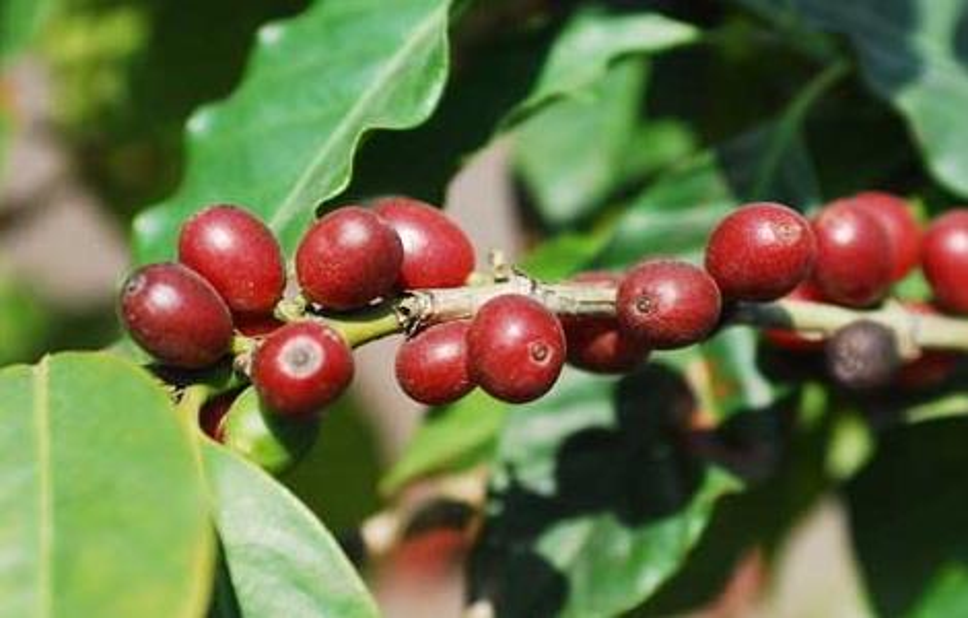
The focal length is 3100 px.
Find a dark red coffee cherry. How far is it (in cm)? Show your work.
Pixel: (176, 316)
Endpoints: (128, 279), (225, 353)
Size in pixels = sqrt((225 - 128)^2 + (353 - 279)^2) = 122 px
Actual size: about 1.5 cm
Distance = focal length * actual size / size in pixels = 3100 * 1.5 / 122 = 38.1 cm
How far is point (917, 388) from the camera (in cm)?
48.9
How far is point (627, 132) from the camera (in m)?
0.584
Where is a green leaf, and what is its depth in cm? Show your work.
Pixel: (598, 52)
Endpoints: (505, 120), (672, 19)
Size in pixels = sqrt((672 - 505)^2 + (120 - 19)^2) = 195 px
Actual size: about 3.2 cm
Distance = focal length * actual size / size in pixels = 3100 * 3.2 / 195 = 50.9 cm
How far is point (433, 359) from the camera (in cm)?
39.2
